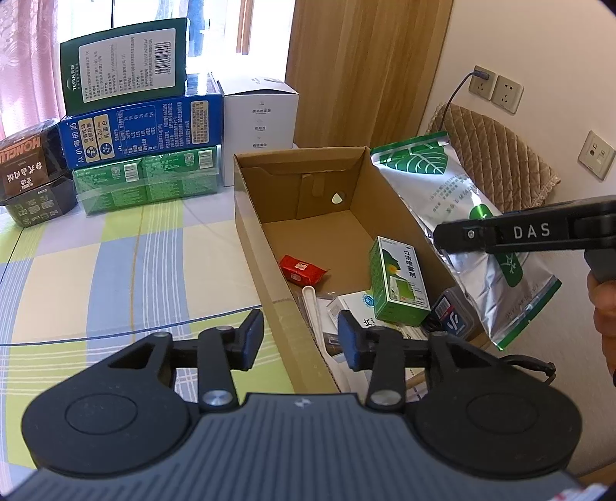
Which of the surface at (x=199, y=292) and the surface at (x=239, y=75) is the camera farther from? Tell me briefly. Looks like the surface at (x=239, y=75).
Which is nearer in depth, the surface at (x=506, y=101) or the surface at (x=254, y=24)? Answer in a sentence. Pretty sure it's the surface at (x=506, y=101).
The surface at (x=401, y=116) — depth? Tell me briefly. Maybe 79.5 cm.
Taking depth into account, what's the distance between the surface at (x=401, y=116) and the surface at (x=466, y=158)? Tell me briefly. About 25.2 cm apart.
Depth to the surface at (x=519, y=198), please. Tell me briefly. Estimated at 53.3 cm.
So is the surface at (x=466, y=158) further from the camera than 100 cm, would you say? no
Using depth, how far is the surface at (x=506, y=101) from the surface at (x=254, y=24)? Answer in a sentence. They're about 76.0 cm apart.
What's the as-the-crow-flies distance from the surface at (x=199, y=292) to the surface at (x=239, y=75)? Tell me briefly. Roughly 43.9 cm in a straight line.
